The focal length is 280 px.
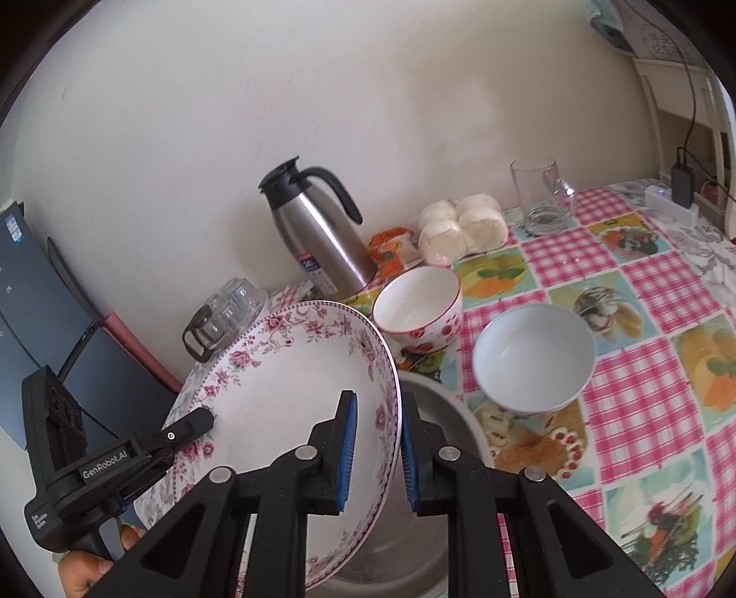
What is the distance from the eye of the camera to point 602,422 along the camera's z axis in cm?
17.8

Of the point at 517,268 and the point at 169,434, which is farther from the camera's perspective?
the point at 517,268

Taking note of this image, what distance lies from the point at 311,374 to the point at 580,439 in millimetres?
230

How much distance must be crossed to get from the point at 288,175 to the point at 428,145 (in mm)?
273

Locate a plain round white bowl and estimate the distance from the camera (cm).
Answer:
(534, 357), 23.6 cm

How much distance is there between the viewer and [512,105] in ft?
1.199

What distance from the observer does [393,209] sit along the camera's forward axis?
0.573m

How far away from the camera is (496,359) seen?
0.249 meters

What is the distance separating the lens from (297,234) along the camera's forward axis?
1.520 ft

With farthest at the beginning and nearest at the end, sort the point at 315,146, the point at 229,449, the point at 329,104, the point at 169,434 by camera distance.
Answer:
the point at 315,146 > the point at 329,104 > the point at 229,449 > the point at 169,434

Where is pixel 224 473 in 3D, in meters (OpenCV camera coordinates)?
(-0.042, 0.042, 0.064)

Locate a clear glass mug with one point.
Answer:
[541, 197]

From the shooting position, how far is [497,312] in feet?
1.087

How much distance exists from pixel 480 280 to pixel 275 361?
30.5cm

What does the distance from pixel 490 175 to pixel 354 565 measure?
642 millimetres

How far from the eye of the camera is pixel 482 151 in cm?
44.9

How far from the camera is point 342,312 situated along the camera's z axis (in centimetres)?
16.1

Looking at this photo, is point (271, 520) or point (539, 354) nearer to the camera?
point (271, 520)

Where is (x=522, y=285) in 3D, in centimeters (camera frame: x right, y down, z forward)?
(19.8, -5.2, 33.6)
